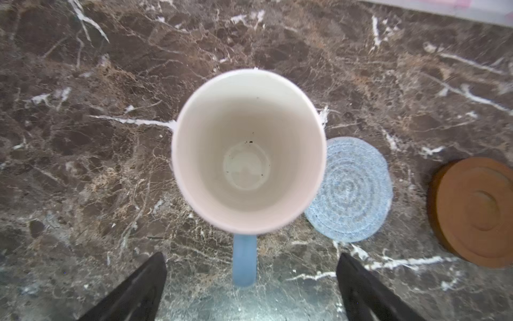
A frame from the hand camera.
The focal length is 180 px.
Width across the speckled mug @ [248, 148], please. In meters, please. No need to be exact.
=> 0.08m
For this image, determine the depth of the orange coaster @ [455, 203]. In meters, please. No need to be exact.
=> 0.20m
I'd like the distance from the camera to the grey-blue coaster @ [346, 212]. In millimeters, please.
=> 196mm
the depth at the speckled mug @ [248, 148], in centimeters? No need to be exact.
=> 20cm
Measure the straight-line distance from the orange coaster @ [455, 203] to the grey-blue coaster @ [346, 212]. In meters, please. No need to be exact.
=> 0.12m
